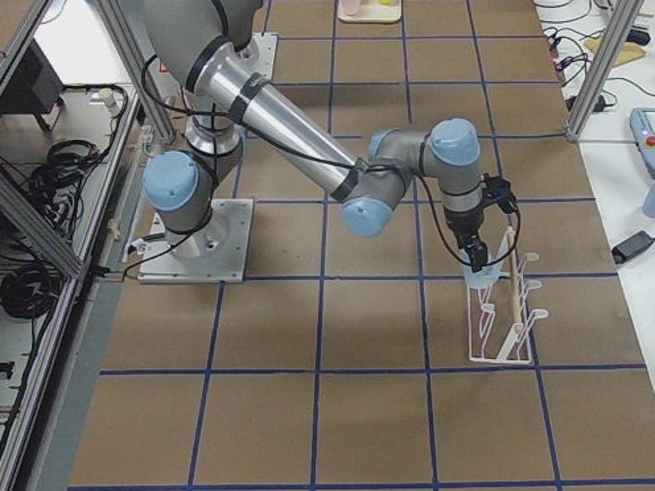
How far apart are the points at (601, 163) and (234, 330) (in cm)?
116.9
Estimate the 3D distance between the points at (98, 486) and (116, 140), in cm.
191.0
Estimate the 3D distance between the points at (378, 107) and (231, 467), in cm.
109.7
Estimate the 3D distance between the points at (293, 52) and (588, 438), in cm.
145.6
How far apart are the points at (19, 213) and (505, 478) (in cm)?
173.8
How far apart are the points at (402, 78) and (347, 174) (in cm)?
94.5
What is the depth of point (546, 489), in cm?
93.8
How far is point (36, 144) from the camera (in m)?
2.312
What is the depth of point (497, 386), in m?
1.041
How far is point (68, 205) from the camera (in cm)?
212.8
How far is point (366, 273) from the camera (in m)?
1.183
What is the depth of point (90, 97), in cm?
247.7
